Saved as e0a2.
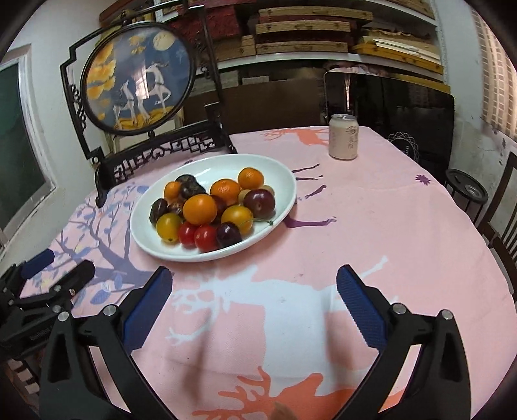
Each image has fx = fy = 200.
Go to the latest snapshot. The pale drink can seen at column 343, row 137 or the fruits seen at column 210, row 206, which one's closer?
The fruits is the nearer one.
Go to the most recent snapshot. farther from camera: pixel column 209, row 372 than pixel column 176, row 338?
no
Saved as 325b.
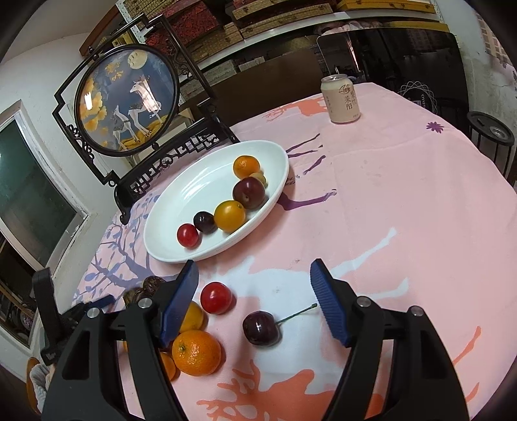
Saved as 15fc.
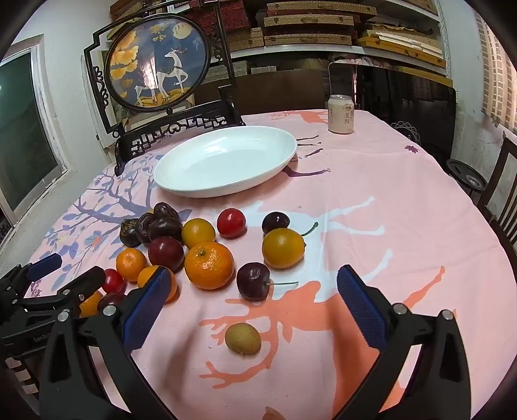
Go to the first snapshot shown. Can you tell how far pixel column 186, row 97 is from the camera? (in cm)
The camera is 41.4 cm from pixel column 186, row 97.
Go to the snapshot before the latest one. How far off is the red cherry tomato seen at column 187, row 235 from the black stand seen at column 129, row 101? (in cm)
About 40.9 cm.
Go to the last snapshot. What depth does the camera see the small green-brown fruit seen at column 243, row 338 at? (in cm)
It's roughly 11.6 cm from the lens.
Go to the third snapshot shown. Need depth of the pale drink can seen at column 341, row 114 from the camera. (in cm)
Around 38.4 cm.
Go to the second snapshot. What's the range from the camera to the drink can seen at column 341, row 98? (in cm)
It's 29.2 cm away.
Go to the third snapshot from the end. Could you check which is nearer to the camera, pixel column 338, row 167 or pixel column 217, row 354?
Pixel column 217, row 354 is closer to the camera.
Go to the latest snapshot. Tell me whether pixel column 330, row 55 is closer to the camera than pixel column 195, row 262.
no
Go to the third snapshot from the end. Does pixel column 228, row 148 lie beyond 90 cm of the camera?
no
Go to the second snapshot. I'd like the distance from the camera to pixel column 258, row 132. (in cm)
Estimated at 46.5 cm.
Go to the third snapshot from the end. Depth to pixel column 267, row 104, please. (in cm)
I'd estimate 102.6 cm.
